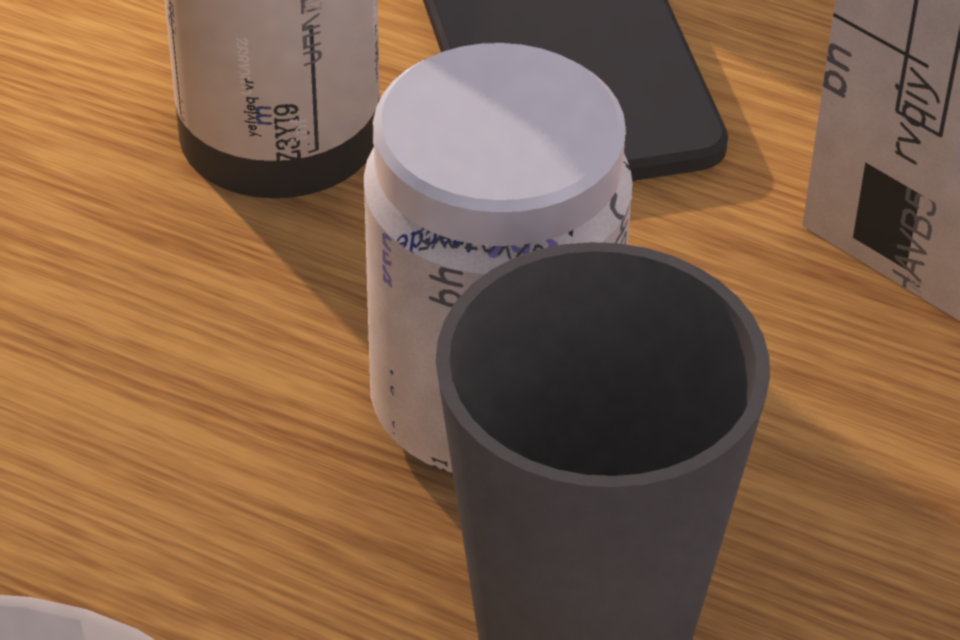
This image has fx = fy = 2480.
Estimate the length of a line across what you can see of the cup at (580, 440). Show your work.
Actual size ≈ 6.5 cm
Edge pixels: (448, 440), (752, 440)
Size in pixels = 752 − 448 = 304 px
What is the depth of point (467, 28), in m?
0.765
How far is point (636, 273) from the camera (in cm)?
56.3
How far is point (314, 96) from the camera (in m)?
0.699
